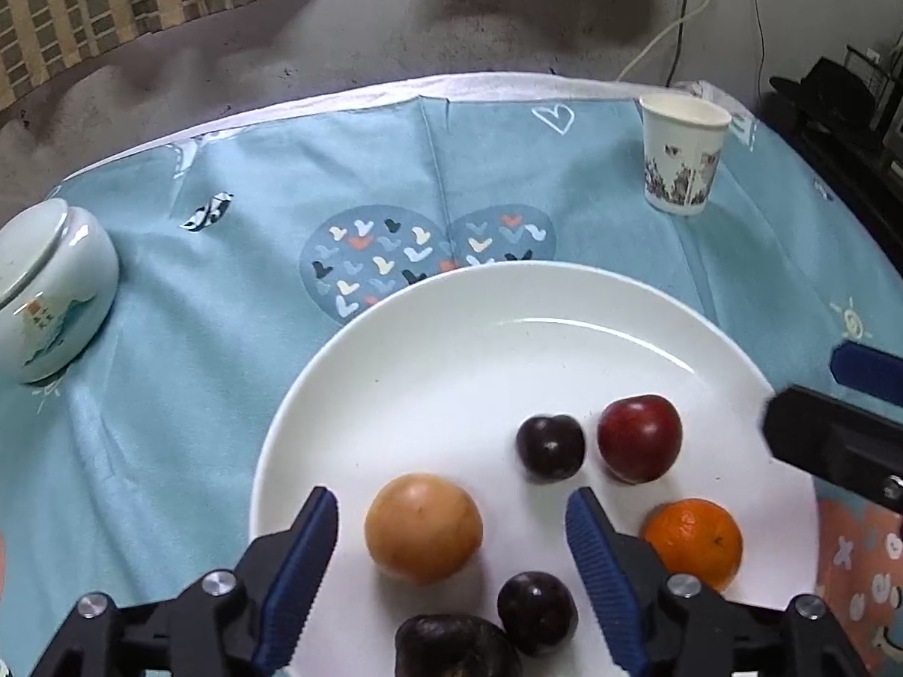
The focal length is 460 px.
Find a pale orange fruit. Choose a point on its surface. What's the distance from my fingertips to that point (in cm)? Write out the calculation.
Where the fingertips would meet: at (449, 495), depth ≈ 13.1 cm
Pale orange fruit: at (423, 528), depth ≈ 16.1 cm
Forward = object depth - fingertip depth = 16.1 - 13.1 = 3.0 cm
Right of the fingertips ≈ -1.0 cm
Down from the fingertips ≈ 2.1 cm
Straight-line distance = sqrt(forward^2 + right^2 + down^2) = sqrt(3.0^2 + (-1.0)^2 + 2.1^2) = 3.8 cm
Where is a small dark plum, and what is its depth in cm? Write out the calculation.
Position in the image: (551, 446)
Edges: (549, 414), (552, 482)
Size in pixels = sqrt((552 - 549)^2 + (482 - 414)^2) = 68 px
Actual size ≈ 2.9 cm
Distance from the camera = focal length * actual size / size in pixels = 460 * 2.9 / 68 = 19.6 cm
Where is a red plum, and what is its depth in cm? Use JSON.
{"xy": [640, 439], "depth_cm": 17.5}
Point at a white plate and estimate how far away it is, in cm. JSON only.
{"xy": [450, 319], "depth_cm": 23.2}
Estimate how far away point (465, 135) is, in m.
0.35
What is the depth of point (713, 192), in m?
0.32
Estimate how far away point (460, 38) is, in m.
0.74
